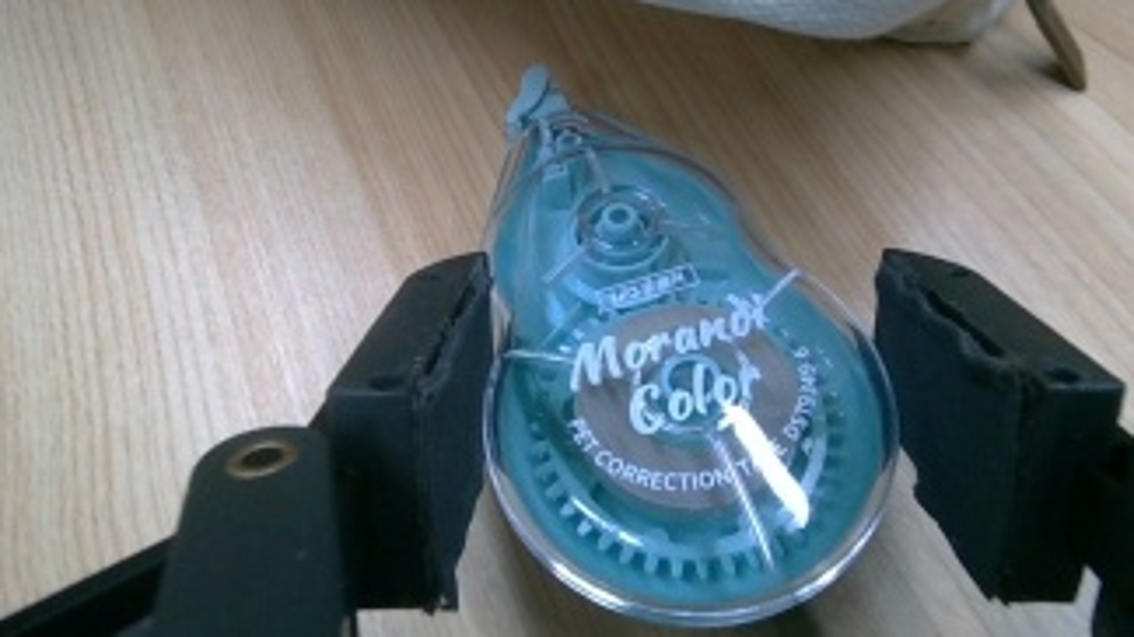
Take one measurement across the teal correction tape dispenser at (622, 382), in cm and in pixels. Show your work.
Physical size ≈ 4.2 cm
Edges: (501, 504), (759, 247)
Size in pixels = √((759 - 501)² + (504 - 247)²) = 364 px
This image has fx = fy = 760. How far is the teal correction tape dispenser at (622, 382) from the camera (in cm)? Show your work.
Depth = focal length × physical size / size in pixels = 760 × 4.2 / 364 = 8.8 cm
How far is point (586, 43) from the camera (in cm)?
15.3
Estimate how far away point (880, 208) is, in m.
0.133
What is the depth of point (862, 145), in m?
0.140
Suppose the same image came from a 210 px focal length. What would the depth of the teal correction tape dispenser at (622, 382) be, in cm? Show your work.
Depth = focal length × physical size / size in pixels = 210 × 4.2 / 364 = 2.4 cm
